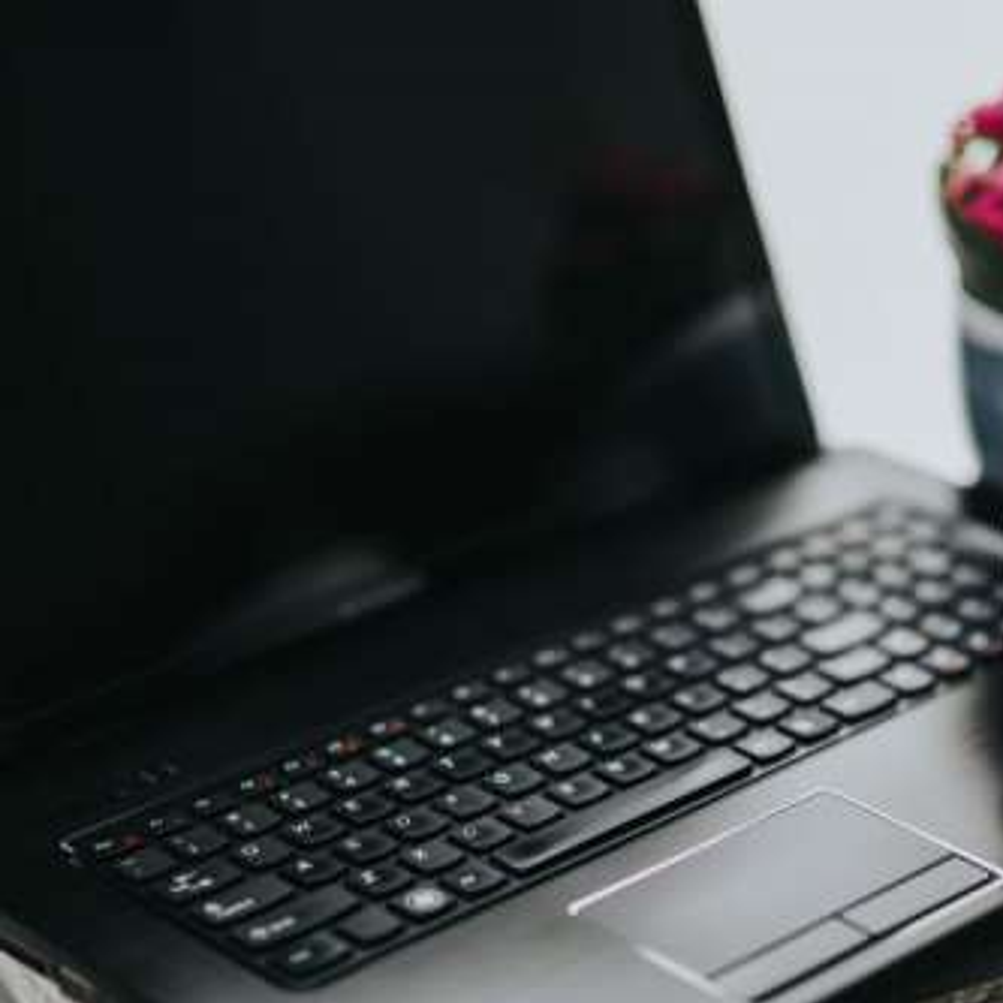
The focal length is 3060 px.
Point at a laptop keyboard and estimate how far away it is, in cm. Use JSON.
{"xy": [561, 751], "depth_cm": 97.7}
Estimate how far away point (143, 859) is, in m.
0.934
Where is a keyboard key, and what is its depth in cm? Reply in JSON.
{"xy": [621, 811], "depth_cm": 94.9}
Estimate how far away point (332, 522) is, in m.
1.073
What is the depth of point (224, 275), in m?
1.032
